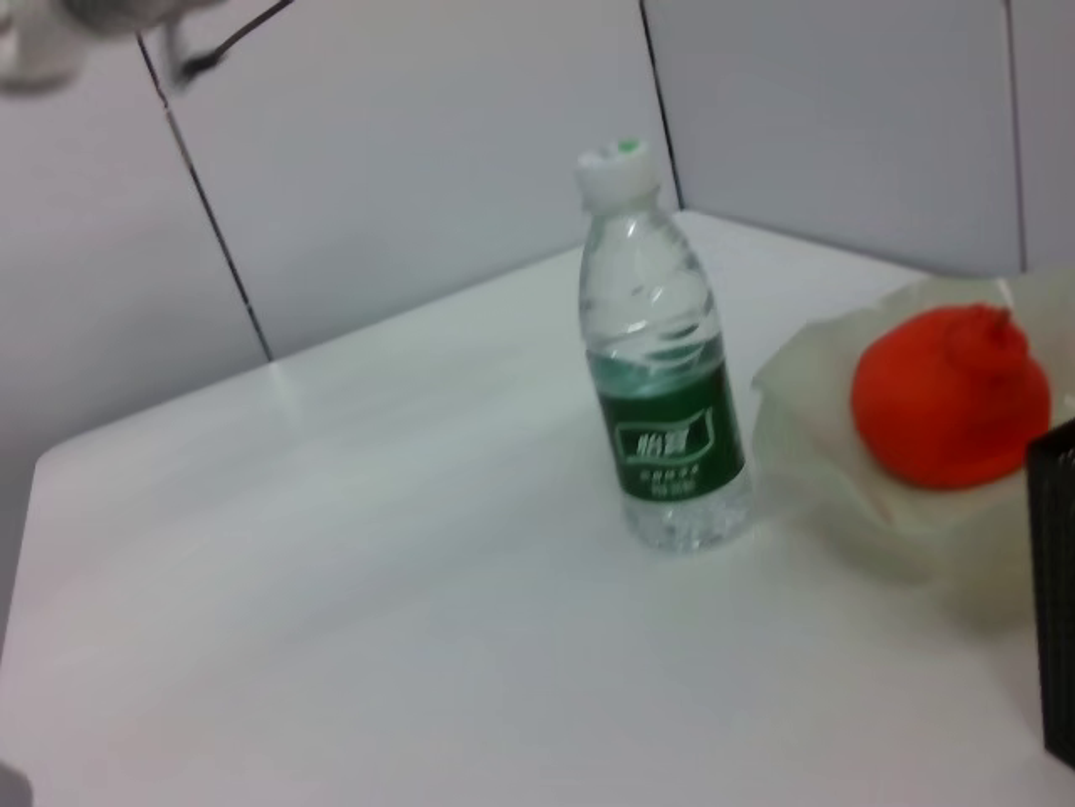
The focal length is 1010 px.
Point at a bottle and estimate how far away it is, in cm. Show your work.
Location: (647, 306)
Endpoints: (613, 145), (697, 548)
Apparent size = √((697 − 613)² + (548 − 145)²) = 412 px
Physical size ≈ 18.1 cm
Depth = focal length × physical size / apparent size = 1010 × 18.1 / 412 = 44.4 cm
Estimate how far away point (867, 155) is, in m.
0.699
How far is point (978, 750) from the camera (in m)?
0.329
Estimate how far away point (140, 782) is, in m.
0.421
